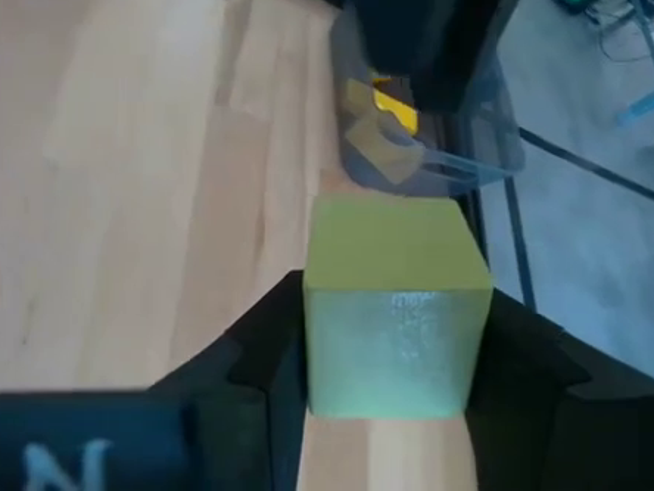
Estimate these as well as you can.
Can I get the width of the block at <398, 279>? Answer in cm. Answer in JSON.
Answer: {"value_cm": 3.0}
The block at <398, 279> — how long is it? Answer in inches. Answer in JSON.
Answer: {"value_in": 1.7}
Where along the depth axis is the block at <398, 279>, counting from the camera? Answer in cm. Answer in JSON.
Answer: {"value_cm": 7.9}
